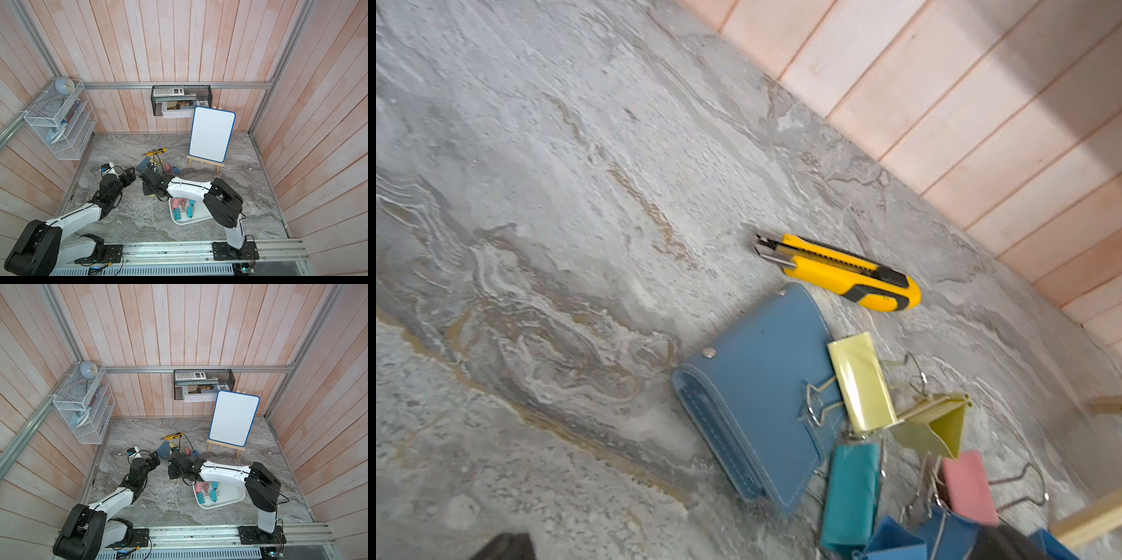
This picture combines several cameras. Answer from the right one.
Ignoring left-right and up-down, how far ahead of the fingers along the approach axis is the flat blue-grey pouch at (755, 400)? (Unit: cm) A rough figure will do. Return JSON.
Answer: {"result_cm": 11}
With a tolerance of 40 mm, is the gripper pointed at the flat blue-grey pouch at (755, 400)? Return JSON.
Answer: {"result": false}
